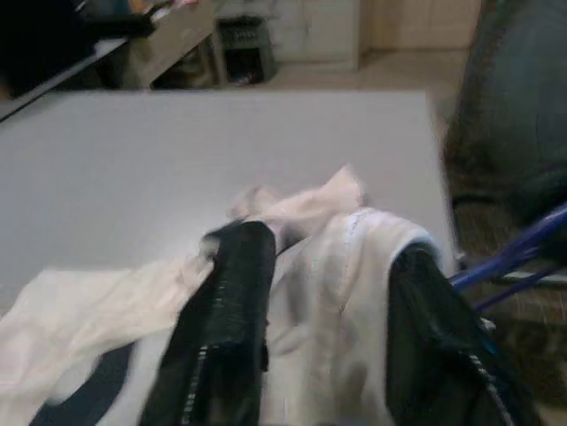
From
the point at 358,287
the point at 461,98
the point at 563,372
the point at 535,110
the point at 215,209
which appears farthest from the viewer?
the point at 563,372

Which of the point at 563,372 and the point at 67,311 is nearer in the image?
the point at 67,311

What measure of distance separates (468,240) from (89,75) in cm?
96.1

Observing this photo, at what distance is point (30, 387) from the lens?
0.26 meters

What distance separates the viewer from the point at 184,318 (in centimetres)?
6.5

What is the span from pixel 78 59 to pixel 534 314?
1.08m

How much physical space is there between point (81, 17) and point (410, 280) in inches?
40.33

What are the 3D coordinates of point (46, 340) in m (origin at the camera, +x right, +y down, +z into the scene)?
(-0.192, 0.101, 0.283)

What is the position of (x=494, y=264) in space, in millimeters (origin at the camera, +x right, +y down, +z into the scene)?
(57, 14, 96)

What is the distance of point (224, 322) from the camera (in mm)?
61

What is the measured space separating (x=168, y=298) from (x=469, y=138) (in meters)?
0.71

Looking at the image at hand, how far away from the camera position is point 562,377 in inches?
36.35

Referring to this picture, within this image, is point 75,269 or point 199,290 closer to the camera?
point 199,290

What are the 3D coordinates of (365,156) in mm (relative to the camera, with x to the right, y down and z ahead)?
(99, -71, 438)

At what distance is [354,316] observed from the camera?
0.299 ft

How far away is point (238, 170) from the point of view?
44.6 cm

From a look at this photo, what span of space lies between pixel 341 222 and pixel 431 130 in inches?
16.97

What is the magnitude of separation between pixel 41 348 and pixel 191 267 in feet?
0.43

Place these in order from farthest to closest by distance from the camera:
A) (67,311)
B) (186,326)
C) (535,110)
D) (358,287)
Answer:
1. (535,110)
2. (67,311)
3. (358,287)
4. (186,326)

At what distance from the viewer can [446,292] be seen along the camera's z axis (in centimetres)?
6.9

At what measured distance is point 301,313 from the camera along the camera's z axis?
4.01 inches

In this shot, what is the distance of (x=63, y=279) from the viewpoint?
1.090 feet
